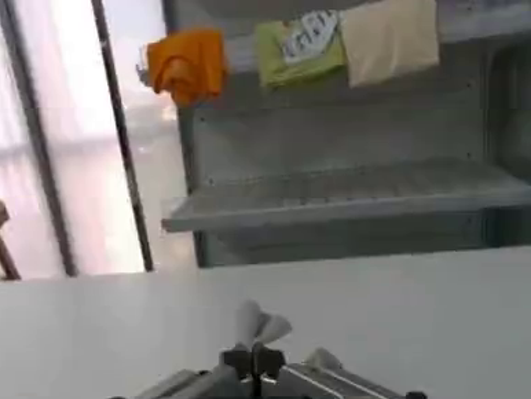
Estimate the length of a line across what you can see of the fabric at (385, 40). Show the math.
Real size ≈ 18.7 cm
Edges: (345, 48), (436, 32)
Size in the image = √((436 - 345)² + (48 - 32)²) = 92 px
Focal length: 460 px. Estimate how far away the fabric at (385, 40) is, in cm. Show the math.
Depth = focal length × real size / size in the image = 460 × 18.7 / 92 = 93.5 cm
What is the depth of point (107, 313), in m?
0.520
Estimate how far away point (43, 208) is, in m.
1.949
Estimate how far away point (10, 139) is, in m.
1.881
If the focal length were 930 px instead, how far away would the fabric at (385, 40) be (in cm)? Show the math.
Depth = focal length × real size / size in the image = 930 × 18.7 / 92 = 189.0 cm
